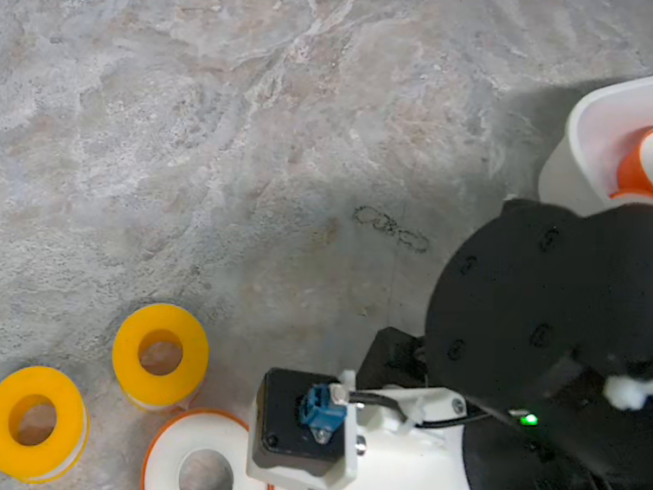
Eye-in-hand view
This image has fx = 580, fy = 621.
The actual distance between point <128, 470> and point <400, 207> is close to 253 millimeters.
The vector from point <387, 120> to point <52, 485> has a length of 344 millimeters.
Along the camera's viewing axis, point <52, 485> is 322 millimeters out.
Of point <400, 207> and point <128, 470>, the more distant from the viewpoint is point <400, 207>.
The depth of point <387, 120> is 478 millimeters.
Seen from the camera, point <10, 390> lies further off than point <377, 412> by about 71 millimeters.
The z-distance from the camera to point <251, 317> is 388 millimeters.
